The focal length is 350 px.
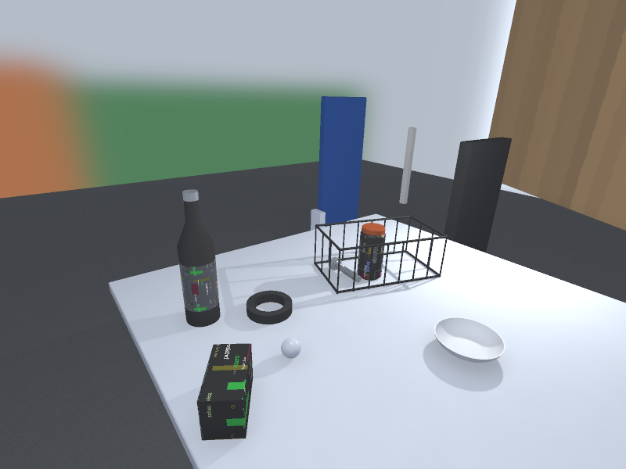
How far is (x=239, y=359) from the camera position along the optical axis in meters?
0.588

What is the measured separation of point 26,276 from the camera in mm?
2269

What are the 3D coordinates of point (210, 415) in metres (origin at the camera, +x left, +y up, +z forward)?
(0.149, -0.264, 0.518)

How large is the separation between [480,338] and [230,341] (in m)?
0.536

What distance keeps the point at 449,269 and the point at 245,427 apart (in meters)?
0.782

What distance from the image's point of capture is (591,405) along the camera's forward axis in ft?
2.023

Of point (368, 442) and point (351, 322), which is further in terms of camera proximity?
point (351, 322)

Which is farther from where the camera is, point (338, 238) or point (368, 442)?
point (338, 238)

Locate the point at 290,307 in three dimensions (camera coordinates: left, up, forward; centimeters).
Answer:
(5.2, -17.2, 83.3)

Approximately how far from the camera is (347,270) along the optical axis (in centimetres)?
100.4

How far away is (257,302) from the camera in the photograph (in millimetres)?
870

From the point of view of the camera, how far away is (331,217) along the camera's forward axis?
250.7 centimetres

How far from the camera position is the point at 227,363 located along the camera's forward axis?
22.71 inches

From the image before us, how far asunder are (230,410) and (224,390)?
0.097ft

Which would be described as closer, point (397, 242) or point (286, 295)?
point (286, 295)

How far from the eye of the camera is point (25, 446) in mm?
1202

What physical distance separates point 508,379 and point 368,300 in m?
0.347
